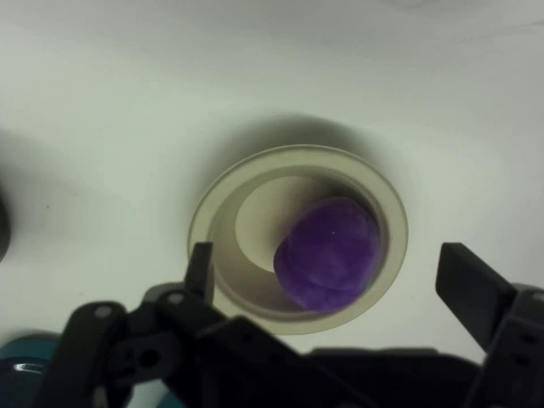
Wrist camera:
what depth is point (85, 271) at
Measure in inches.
13.4 inches
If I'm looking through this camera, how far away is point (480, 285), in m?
0.135 metres
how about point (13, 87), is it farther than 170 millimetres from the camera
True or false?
true
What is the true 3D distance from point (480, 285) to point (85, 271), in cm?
30.3 centimetres
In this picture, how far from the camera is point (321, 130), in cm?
30.4 centimetres
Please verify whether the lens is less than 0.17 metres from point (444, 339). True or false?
false
